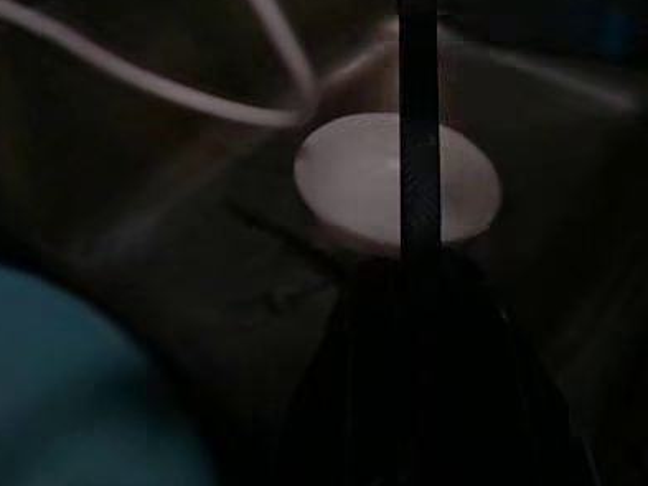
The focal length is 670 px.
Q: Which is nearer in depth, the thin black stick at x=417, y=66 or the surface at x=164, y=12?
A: The thin black stick at x=417, y=66
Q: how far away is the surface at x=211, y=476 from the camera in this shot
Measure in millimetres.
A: 169 mm
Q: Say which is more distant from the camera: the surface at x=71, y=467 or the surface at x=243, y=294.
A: The surface at x=243, y=294
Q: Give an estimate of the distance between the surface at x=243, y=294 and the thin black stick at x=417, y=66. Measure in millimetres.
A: 398 mm
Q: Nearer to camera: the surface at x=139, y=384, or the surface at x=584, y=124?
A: The surface at x=139, y=384
